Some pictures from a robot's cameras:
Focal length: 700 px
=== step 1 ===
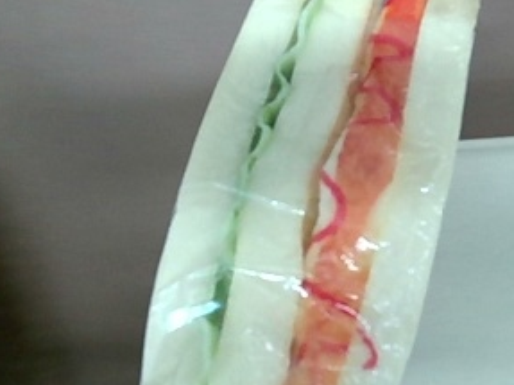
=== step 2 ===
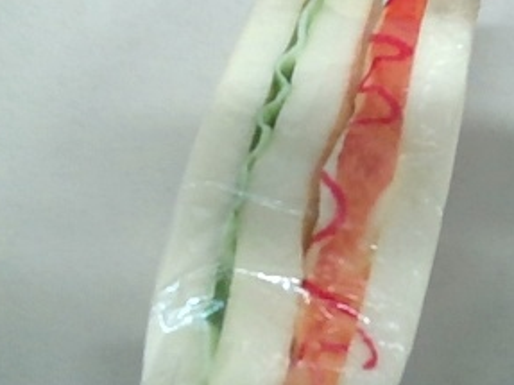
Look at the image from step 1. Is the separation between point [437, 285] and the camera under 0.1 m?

Nope.

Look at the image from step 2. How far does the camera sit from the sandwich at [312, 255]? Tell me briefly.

Close to 0.113 m.

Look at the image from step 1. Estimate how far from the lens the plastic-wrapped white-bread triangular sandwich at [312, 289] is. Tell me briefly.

About 0.111 m.

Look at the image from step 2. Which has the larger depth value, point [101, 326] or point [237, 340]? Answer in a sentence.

My answer is point [101, 326].

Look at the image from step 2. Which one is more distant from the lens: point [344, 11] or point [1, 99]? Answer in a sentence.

I'd go with point [1, 99].

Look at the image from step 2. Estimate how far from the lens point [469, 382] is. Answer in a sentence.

It's roughly 0.228 m from the lens.

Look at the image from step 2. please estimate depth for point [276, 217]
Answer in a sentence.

The depth is 0.115 m.

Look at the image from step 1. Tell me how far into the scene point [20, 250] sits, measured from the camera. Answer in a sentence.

It's 0.276 m away.

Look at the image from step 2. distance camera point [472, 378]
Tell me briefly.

0.227 m or so.

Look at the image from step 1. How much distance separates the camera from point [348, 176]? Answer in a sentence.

It's 0.117 m away.

